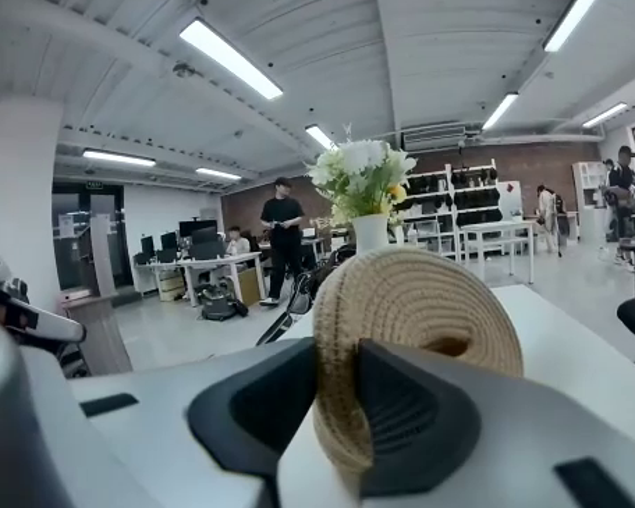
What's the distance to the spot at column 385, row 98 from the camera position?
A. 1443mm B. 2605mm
B.
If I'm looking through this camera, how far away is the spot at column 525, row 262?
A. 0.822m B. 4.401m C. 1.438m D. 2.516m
D.
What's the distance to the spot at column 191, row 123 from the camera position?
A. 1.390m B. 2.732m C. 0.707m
B.
